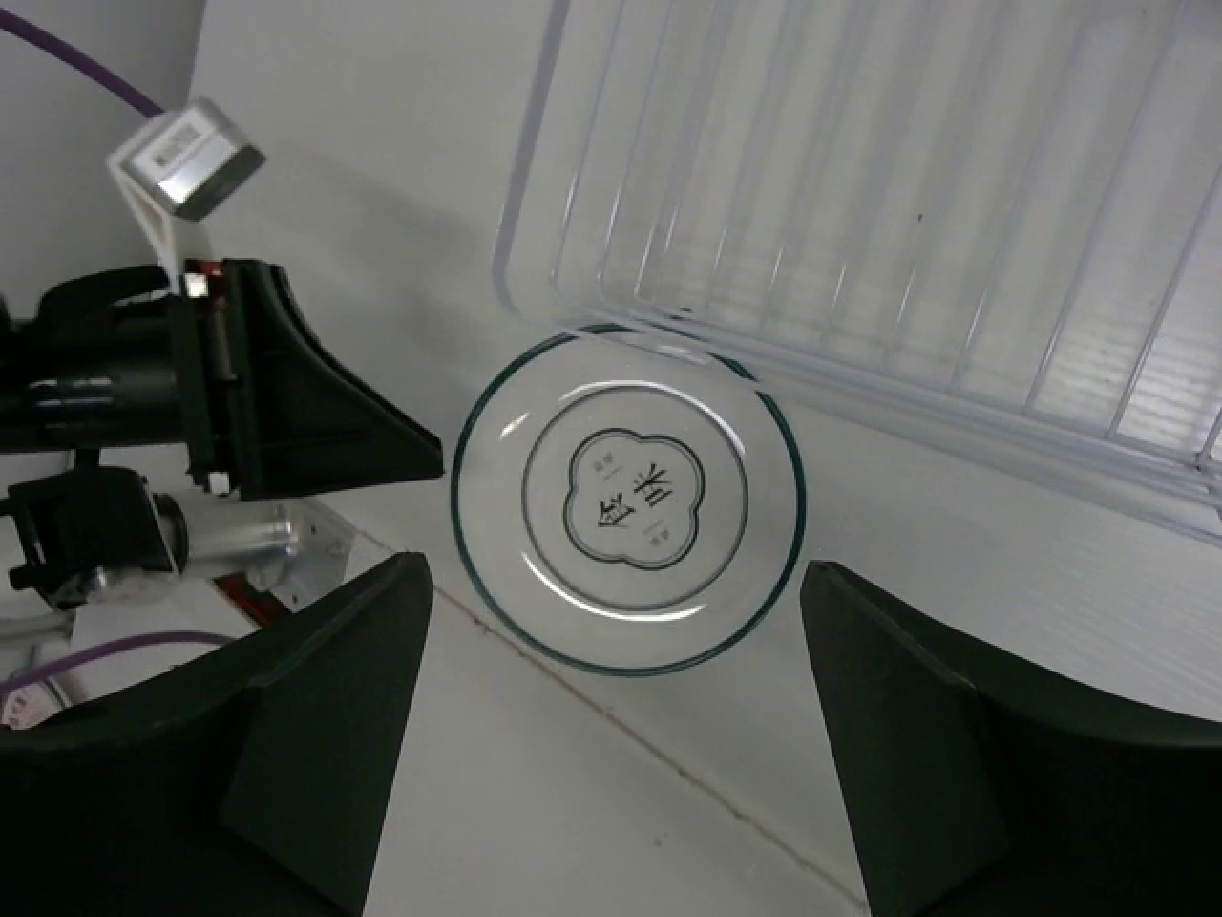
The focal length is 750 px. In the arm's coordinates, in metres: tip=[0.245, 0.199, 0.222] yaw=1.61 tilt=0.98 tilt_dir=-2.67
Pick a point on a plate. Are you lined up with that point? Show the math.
Plate: at (615, 574)
Where the gripper would land if it went straight down: (887, 512)
Offset right in the image ≈ -0.151 m
Offset up in the image ≈ -0.039 m
Image right, in the arm's axes = (cos(yaw), sin(yaw)) = (cos(1.61), sin(1.61)) = (-0.039, 0.999)
Image up, in the arm's axes = (-sin(yaw), cos(yaw)) = (-0.999, -0.039)
Move = offset right × image right + offset up × image up = -0.151 × (-0.039, 0.999) + (-0.039) × (-0.999, -0.039) = (0.045, -0.149) m
New position = tip + move = (0.245, 0.199) + (0.045, -0.149) = (0.290, 0.050) m
Length of the move = √(0.045² + (-0.149)²) = 0.156 m
Lined up (within 0.02 m)? 0.156 ≥ 0.02, so no
